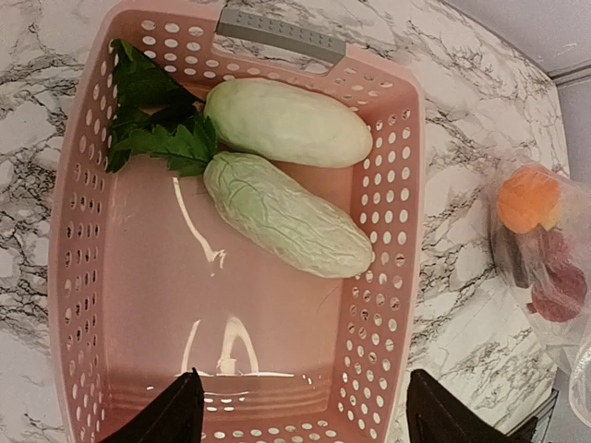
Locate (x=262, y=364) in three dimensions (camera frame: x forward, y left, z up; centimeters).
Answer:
(23.4, 3.1, -11.0)

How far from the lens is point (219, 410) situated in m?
0.218

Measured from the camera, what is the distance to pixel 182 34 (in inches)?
6.00

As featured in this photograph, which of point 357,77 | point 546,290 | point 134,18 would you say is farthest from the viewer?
point 546,290

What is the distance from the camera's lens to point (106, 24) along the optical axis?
120 mm

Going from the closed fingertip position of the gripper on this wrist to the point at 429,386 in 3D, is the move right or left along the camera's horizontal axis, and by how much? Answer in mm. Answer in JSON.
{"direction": "right", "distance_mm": 36}

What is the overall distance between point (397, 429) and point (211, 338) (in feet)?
0.795

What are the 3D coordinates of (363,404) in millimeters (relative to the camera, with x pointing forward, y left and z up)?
(212, -48, -137)

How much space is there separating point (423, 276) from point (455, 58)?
0.933 ft

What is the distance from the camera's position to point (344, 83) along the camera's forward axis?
0.205 m

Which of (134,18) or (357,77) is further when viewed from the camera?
(357,77)

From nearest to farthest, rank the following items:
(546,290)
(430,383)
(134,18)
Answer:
1. (430,383)
2. (134,18)
3. (546,290)

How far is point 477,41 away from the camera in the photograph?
1.179 ft

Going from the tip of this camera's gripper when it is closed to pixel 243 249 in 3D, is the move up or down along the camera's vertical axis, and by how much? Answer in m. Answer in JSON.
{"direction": "up", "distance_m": 0.037}

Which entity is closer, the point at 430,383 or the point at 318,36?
the point at 430,383

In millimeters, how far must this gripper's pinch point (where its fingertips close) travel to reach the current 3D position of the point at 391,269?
132

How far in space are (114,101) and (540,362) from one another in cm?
71.8

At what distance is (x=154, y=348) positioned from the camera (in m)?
0.203

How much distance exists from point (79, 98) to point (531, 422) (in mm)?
808

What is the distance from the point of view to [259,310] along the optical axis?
23.3cm

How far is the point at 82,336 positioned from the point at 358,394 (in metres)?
0.201

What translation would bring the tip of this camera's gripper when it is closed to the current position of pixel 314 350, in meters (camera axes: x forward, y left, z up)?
(0.157, -0.010, -0.051)

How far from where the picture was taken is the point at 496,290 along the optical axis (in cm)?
35.5

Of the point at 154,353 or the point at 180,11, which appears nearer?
the point at 180,11

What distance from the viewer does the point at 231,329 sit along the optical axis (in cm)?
22.5

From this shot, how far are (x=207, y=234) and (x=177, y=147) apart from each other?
6.8 centimetres

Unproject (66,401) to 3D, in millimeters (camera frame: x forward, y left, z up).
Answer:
(112, 122, -90)
